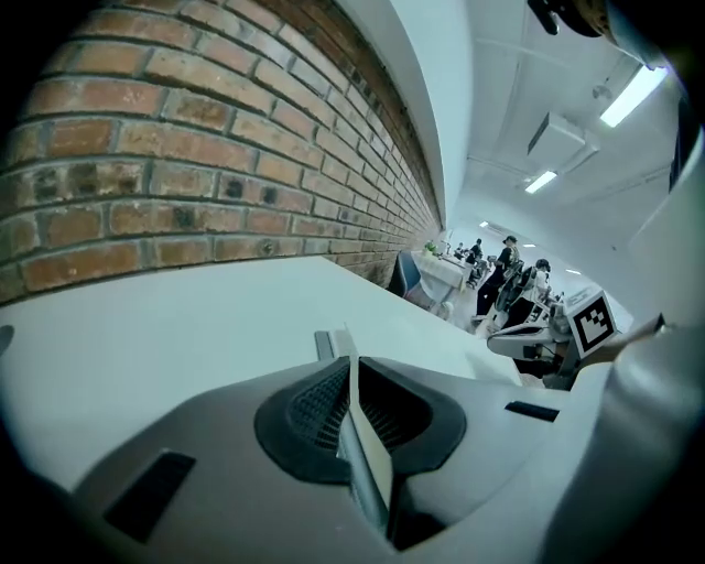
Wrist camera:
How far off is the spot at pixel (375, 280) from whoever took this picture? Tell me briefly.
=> 1171 millimeters or so.
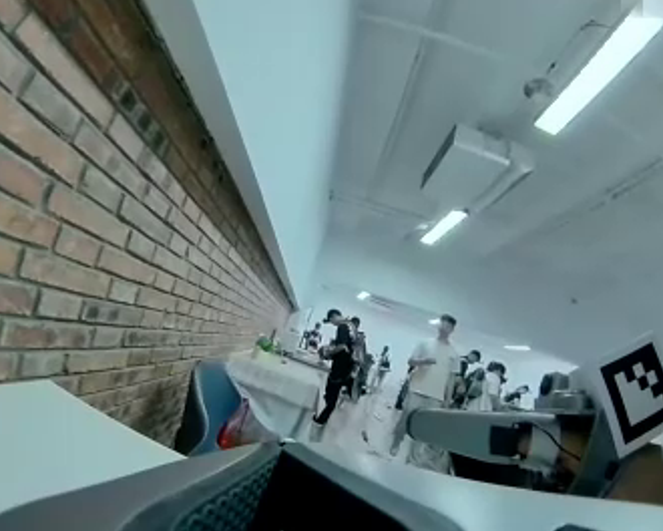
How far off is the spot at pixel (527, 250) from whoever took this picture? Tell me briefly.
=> 4420 millimeters or so.
